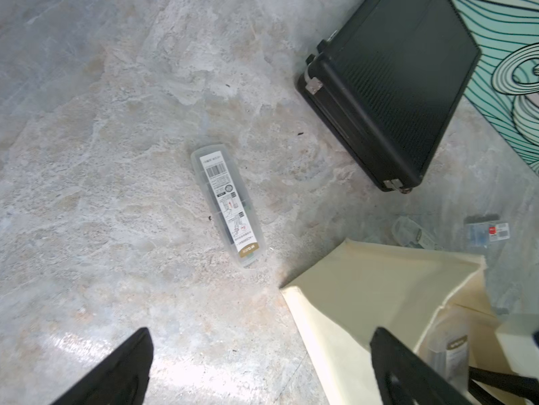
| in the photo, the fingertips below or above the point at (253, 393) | above |
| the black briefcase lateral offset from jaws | right: 16.0 cm |
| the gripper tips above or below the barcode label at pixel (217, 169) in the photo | below |
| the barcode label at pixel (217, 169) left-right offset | left: 4.8 cm |
